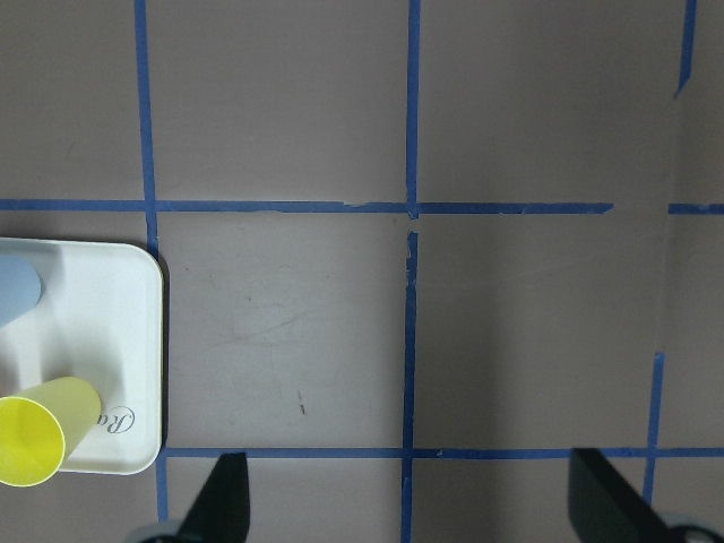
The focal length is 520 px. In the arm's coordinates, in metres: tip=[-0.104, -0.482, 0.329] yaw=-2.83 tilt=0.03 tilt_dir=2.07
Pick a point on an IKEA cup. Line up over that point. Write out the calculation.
IKEA cup: pixel (39, 438)
Where the gripper would land: (376, 288)
Gap right in the image ≈ -0.307 m
Gap up in the image ≈ -0.127 m
Image right, in the arm's axes = (cos(yaw), sin(yaw)) = (cos(-2.83), sin(-2.83)) = (-0.952, -0.307)
Image up, in the arm's axes = (-sin(yaw), cos(yaw)) = (0.307, -0.952)
Move = gap right × image right + gap up × image up = -0.307 × (-0.952, -0.307) + (-0.127) × (0.307, -0.952) = (0.253, 0.215) m
Target = tip + move = (-0.104, -0.482) + (0.253, 0.215) = (0.149, -0.267) m
Distance to move = √(0.253² + 0.215²) = 0.332 m
Lined up before the move (within 0.02 m)? 0.332 ≥ 0.02, so no
